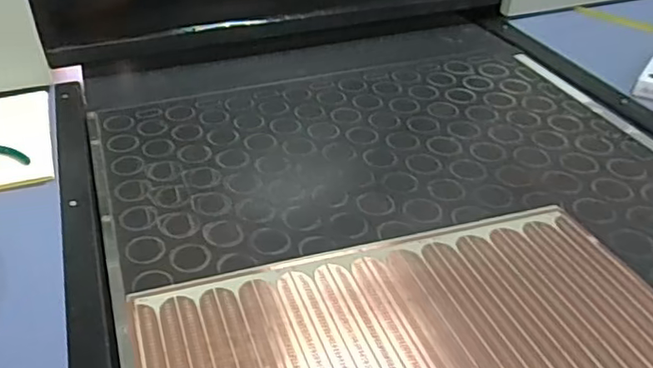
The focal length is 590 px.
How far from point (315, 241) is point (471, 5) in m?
0.699

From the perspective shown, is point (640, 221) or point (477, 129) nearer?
point (640, 221)

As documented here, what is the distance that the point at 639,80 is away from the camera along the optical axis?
0.964m

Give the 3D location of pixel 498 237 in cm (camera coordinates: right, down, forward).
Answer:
(18.1, 6.0, 67.4)

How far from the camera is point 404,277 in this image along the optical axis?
0.602 meters

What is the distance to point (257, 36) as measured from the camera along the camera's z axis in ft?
3.361

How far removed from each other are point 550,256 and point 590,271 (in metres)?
0.039

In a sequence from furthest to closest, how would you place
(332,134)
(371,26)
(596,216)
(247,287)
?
1. (371,26)
2. (332,134)
3. (596,216)
4. (247,287)

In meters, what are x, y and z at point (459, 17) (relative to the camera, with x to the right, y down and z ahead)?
(0.234, -0.304, 1.160)

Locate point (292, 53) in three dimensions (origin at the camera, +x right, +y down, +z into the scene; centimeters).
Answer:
(-6.4, -22.5, 104.2)

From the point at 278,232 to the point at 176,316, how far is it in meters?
0.159

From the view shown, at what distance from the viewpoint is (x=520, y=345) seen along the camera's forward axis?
547 mm

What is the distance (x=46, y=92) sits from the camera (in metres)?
0.878

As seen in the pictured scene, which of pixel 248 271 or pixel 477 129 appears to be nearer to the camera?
pixel 248 271

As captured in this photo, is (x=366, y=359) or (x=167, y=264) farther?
(x=167, y=264)

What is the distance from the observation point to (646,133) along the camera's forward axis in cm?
87.1

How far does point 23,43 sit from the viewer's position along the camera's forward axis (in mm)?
848

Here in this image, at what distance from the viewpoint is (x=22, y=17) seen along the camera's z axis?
835mm

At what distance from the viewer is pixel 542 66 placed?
1029mm

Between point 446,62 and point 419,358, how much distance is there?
0.632 meters

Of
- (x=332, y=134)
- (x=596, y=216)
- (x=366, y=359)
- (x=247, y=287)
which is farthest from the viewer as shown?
(x=332, y=134)

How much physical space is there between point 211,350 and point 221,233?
15.9cm

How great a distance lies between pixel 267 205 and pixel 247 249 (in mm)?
83
